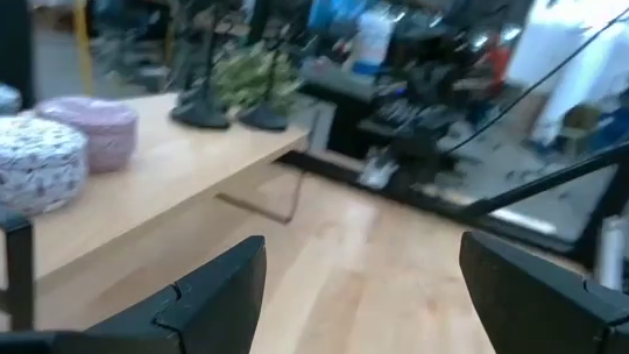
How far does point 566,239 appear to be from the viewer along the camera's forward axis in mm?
746

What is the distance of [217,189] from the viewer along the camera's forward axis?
0.307 meters

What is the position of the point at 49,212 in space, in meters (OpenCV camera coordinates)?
(-0.147, 0.020, 0.212)

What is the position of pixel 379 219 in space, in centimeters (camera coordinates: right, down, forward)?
(11.4, 7.5, 66.2)

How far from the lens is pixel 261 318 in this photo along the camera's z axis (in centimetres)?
38.0

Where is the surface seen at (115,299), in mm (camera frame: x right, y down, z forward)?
(-188, 116, 359)

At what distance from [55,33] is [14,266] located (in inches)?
253.52

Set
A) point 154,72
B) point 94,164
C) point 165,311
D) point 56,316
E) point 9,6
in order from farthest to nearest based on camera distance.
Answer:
point 154,72 > point 9,6 > point 56,316 > point 94,164 > point 165,311

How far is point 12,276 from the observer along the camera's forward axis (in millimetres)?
156

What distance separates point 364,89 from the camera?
1.130 meters

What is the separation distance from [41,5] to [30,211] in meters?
6.149

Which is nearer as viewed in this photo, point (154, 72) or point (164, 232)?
point (164, 232)

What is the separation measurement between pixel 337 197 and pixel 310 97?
47.5 centimetres

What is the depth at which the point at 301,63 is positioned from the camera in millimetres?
1166

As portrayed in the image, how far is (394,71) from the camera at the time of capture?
2.000ft

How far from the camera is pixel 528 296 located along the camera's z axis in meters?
0.075

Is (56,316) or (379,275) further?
(379,275)

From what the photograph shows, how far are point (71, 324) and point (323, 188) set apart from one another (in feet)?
1.568

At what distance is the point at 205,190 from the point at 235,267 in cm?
22.0

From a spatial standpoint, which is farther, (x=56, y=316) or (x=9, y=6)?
(x=9, y=6)

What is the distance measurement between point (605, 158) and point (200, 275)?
0.768m

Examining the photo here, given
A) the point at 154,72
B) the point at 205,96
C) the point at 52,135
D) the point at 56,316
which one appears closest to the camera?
the point at 52,135

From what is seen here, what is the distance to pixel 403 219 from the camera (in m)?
0.687
